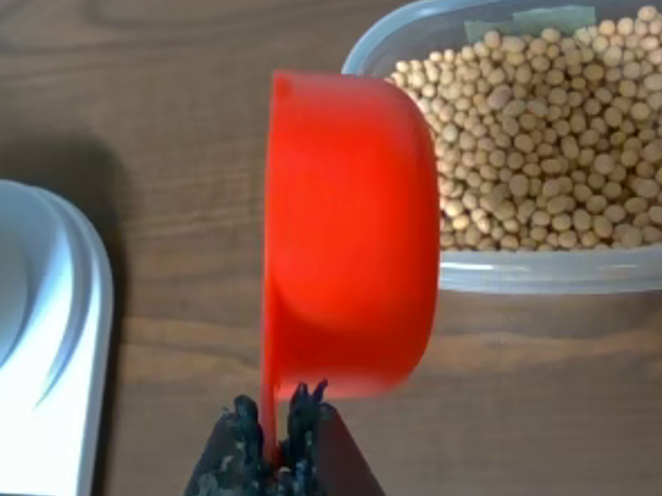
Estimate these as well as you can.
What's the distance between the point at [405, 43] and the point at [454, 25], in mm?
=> 20 mm.
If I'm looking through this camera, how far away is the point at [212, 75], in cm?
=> 40.6 cm.
